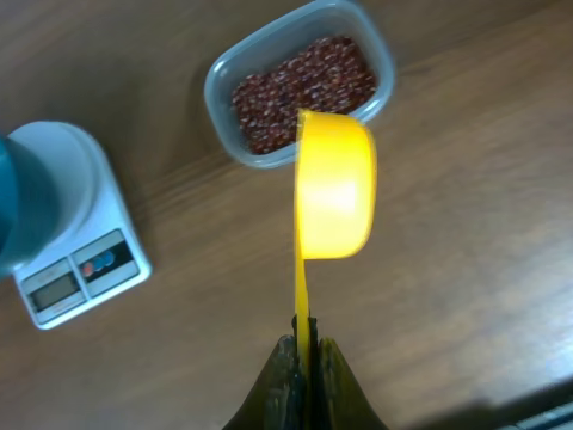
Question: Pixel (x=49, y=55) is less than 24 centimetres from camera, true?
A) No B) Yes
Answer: A)

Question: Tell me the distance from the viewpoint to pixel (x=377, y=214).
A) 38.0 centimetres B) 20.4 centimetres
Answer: A)

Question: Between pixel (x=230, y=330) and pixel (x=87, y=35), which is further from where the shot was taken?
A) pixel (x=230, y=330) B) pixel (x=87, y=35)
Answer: B)

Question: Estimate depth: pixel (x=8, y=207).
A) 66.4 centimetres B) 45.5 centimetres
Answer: B)

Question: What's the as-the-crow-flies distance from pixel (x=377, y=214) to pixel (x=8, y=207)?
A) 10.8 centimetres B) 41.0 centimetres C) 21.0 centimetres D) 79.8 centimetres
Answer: B)

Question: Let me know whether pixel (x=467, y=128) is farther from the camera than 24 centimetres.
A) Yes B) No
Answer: A)

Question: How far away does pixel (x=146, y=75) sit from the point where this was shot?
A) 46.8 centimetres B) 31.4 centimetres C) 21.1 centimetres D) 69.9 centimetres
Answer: A)

